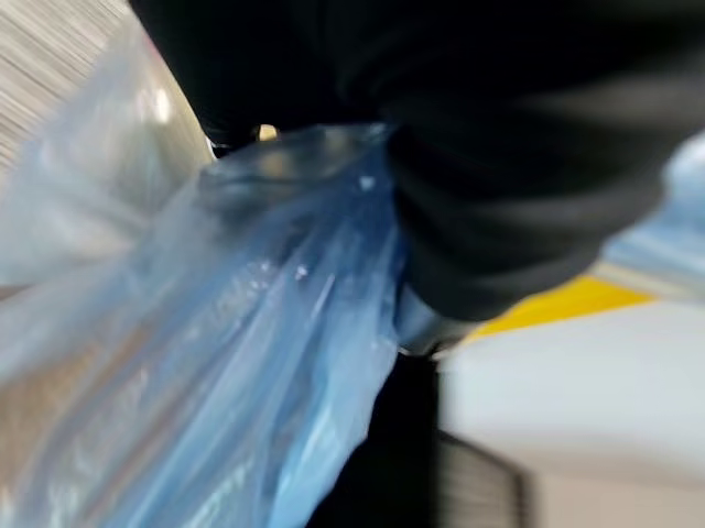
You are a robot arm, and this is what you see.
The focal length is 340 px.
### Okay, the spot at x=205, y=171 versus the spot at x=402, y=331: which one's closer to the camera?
the spot at x=402, y=331

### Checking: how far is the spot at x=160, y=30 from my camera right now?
63 mm

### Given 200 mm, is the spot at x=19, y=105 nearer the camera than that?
no

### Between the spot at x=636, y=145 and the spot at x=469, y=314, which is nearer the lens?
the spot at x=636, y=145

